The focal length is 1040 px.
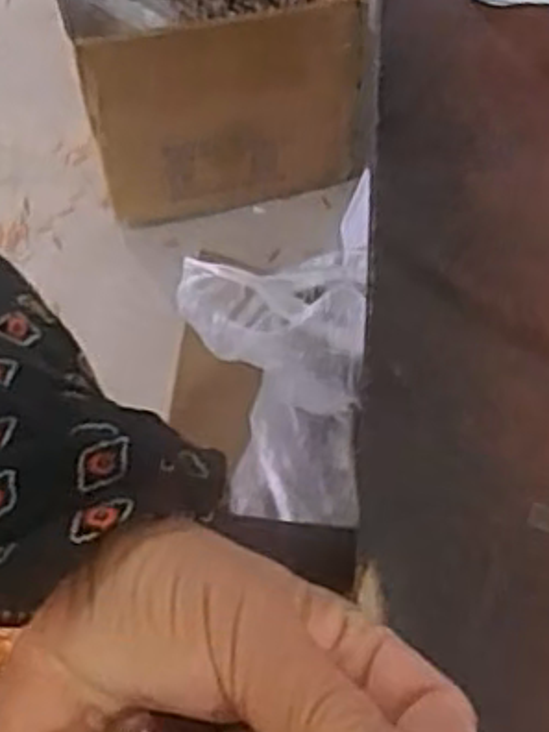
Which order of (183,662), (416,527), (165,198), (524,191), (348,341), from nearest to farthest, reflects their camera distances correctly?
(183,662), (416,527), (524,191), (348,341), (165,198)

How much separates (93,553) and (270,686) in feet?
0.164

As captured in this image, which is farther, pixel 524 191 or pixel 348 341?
pixel 348 341

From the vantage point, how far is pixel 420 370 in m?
0.350

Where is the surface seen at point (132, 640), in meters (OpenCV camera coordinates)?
(-0.029, 0.057, 0.227)

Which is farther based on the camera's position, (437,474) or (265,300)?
(265,300)

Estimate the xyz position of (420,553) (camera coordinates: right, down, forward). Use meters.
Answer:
(0.047, 0.059, 0.336)

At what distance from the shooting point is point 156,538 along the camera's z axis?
9.51 inches

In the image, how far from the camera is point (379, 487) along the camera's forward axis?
0.342 m

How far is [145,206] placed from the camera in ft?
3.824

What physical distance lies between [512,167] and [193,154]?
731 mm

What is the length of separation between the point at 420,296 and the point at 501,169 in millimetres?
64

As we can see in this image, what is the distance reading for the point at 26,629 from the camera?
0.236 meters

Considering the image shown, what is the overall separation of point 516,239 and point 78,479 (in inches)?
7.61

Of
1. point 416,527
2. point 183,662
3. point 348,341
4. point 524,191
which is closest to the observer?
point 183,662

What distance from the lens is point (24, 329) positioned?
0.286m

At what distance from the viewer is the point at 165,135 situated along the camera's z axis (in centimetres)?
102.5

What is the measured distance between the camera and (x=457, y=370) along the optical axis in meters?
0.350

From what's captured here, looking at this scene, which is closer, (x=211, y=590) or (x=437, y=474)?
(x=211, y=590)

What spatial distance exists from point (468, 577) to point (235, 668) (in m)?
0.133

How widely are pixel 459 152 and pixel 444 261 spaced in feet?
0.158

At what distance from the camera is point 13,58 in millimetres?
1320

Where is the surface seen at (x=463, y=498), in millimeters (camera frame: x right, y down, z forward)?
(61, 43, 339)
